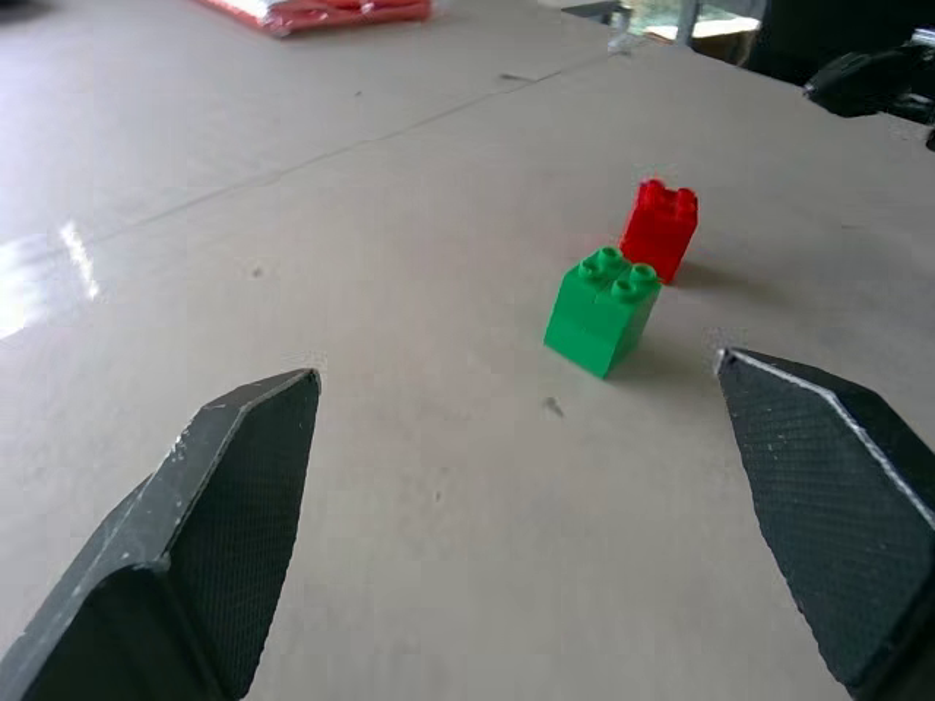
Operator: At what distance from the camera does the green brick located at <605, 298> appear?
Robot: 220 mm
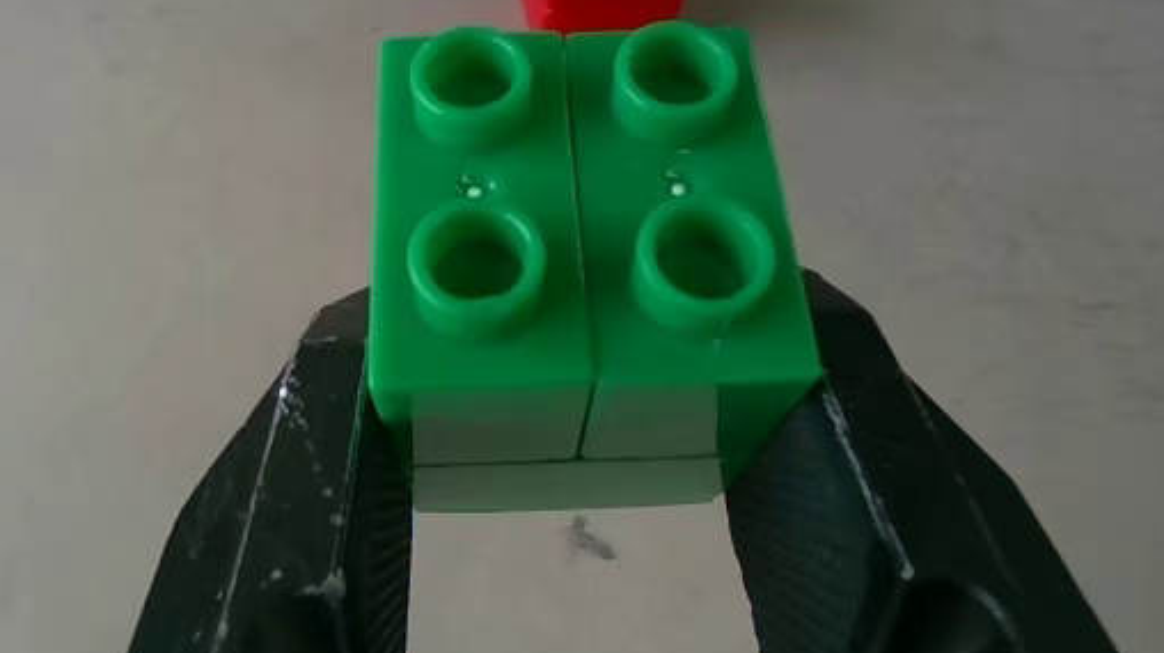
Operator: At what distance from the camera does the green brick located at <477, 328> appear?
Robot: 68 mm
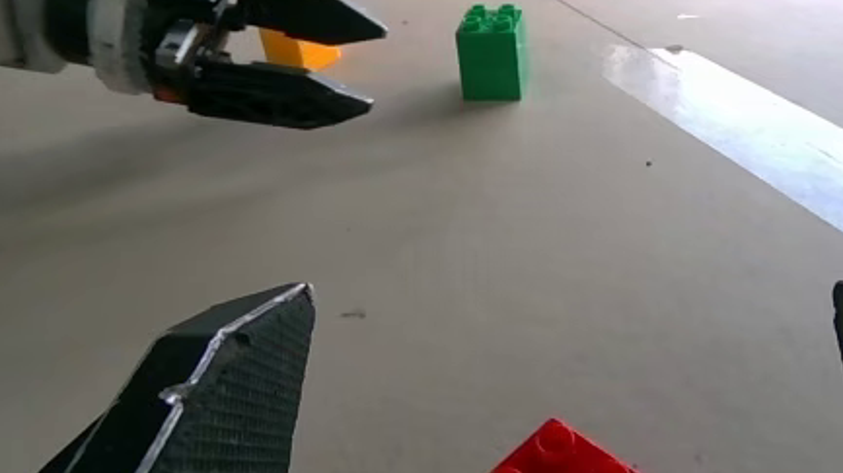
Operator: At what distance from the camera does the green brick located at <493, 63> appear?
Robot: 379 mm
